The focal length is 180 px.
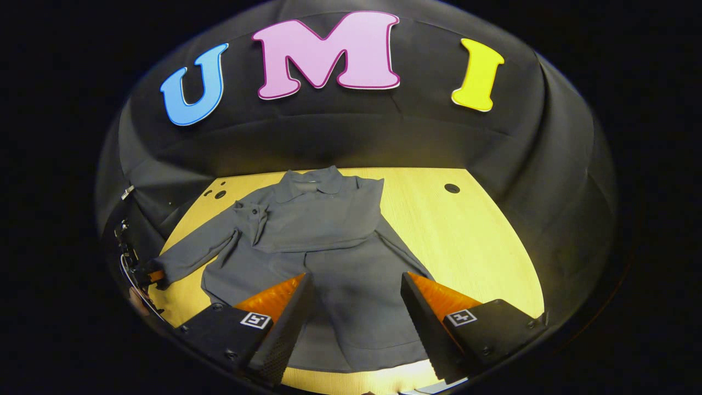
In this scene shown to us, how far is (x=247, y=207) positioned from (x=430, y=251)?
1.495 feet

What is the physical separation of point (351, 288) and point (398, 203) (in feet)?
0.941

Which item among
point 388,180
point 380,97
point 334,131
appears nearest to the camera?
point 380,97

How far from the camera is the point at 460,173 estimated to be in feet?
1.912

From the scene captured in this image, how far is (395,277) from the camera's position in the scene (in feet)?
0.949

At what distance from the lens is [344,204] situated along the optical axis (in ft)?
1.518

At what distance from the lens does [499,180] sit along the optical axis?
53.0 centimetres

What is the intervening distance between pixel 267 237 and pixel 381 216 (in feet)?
0.907

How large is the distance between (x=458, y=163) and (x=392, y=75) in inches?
17.84

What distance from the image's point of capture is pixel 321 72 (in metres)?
0.302

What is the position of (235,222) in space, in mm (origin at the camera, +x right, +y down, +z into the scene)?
(-327, 65, 411)

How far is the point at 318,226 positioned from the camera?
1.273 feet

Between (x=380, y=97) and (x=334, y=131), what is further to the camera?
(x=334, y=131)

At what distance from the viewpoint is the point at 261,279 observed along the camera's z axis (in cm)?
27.9

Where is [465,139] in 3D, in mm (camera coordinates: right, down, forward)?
(392, -244, 479)

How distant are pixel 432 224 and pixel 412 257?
12.6cm

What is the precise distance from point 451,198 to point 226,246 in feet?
2.083

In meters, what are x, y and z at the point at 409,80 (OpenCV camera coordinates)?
(0.144, -0.344, 0.321)

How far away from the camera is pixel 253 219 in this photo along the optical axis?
0.384 meters

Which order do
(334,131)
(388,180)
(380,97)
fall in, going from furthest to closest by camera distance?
1. (388,180)
2. (334,131)
3. (380,97)

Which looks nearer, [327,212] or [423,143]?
[327,212]

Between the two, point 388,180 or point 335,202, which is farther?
point 388,180

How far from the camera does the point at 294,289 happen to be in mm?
110
